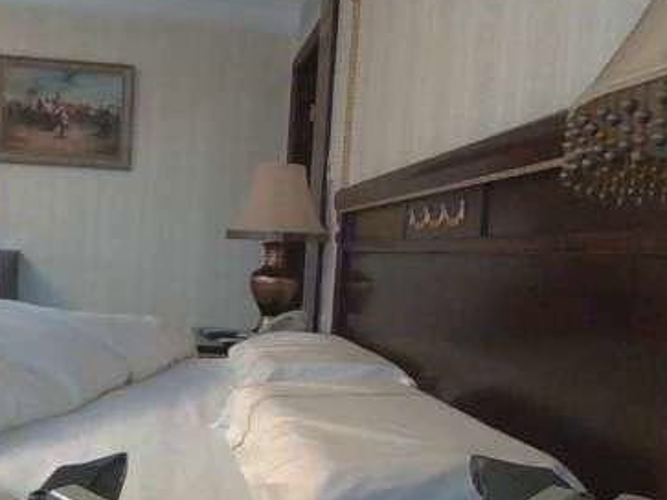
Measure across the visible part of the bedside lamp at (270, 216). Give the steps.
True span ~ 52.6 cm
Opposite edges: (255, 173), (297, 295)
Span in the image = sqrt((297 - 255)**2 + (295 - 173)**2) = 129 px
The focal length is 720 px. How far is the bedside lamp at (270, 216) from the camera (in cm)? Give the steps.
Depth = focal length * true span / span in the image = 720 * 52.6 / 129 = 293.6 cm
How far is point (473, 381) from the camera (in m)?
1.418
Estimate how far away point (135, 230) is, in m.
4.165
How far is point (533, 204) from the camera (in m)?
1.210
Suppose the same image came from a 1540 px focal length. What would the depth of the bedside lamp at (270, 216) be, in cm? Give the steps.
Depth = focal length * true span / span in the image = 1540 * 52.6 / 129 = 627.9 cm
